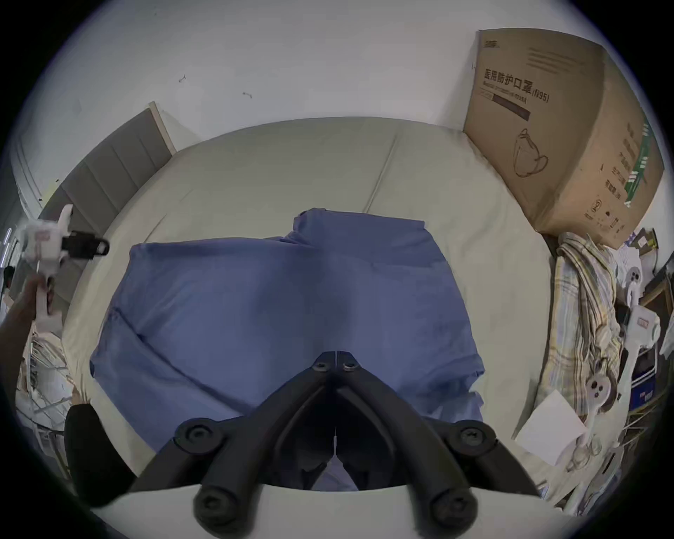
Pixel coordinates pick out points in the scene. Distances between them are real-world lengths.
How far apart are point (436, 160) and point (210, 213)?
54.5cm

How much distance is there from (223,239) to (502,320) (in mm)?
446

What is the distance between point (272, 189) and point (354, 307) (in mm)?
302

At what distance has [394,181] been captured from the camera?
1.196ft

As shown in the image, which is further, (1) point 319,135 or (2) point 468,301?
(1) point 319,135

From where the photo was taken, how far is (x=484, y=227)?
29.0cm

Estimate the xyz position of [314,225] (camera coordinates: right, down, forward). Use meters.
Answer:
(-0.033, -0.065, 0.286)

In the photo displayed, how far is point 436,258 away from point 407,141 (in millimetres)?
435

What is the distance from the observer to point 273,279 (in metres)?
0.246

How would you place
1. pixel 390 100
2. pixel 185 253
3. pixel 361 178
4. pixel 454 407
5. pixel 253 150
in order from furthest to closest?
pixel 390 100
pixel 253 150
pixel 361 178
pixel 185 253
pixel 454 407

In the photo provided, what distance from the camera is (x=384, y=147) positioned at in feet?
1.498

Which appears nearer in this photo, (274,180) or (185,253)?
(185,253)

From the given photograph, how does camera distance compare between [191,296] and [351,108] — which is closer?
[191,296]

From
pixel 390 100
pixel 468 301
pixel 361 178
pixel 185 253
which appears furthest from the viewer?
pixel 390 100

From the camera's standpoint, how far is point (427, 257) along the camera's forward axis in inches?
9.95

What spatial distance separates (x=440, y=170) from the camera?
1.275ft

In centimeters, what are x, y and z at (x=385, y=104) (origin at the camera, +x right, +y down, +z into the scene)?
(19.2, -65.3, 59.1)

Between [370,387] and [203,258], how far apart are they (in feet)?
1.065

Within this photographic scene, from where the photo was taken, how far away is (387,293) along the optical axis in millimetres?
223

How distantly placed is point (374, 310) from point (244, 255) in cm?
19.8

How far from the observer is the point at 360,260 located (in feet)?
0.815

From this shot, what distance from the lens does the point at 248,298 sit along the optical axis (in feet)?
0.771

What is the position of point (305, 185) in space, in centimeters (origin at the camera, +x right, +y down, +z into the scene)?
(-6.4, -16.9, 37.3)
